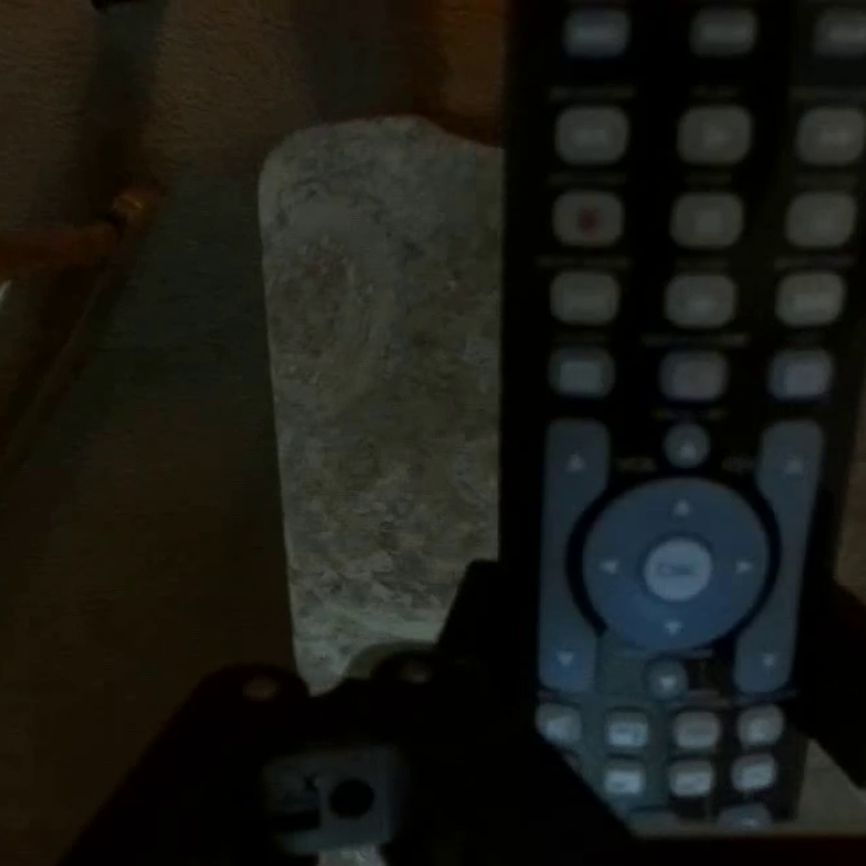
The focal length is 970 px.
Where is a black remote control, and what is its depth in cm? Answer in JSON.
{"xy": [705, 115], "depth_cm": 11.6}
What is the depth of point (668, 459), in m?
0.131
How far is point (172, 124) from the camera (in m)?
0.870
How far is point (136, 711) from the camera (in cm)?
101.5
